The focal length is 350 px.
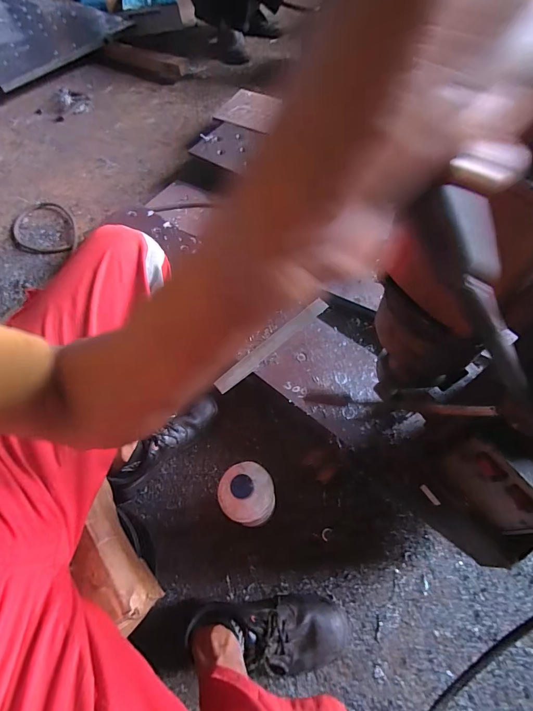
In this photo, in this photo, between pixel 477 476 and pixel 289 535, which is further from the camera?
pixel 289 535

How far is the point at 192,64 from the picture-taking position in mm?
1530

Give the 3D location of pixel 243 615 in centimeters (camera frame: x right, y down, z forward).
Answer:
(-3.8, 42.7, 57.8)

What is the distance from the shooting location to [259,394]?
0.849 metres

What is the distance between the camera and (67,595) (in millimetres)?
425

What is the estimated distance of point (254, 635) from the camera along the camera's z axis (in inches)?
21.99

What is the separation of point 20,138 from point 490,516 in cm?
196.4

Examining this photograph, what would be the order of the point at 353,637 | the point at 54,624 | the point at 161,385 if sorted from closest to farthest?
the point at 161,385, the point at 54,624, the point at 353,637

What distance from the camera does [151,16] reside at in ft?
5.938

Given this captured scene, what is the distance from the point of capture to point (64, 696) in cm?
32.3

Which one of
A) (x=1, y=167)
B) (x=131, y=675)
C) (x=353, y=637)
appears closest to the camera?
(x=131, y=675)

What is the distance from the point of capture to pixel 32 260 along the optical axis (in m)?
1.104

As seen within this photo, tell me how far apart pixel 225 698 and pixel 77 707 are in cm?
17.1

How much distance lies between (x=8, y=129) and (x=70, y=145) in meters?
0.358

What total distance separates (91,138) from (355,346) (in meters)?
1.372

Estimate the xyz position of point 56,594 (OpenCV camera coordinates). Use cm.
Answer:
(-24.8, 28.2, 41.6)

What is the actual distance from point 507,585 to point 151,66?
6.911 feet

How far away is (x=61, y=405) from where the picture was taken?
9.89 inches

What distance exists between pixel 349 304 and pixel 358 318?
0.169 ft

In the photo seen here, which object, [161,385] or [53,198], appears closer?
[161,385]

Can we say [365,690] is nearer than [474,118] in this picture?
No

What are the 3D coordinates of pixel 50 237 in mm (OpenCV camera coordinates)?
(-697, -381, 1138)

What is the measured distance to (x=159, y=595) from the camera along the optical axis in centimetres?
54.9
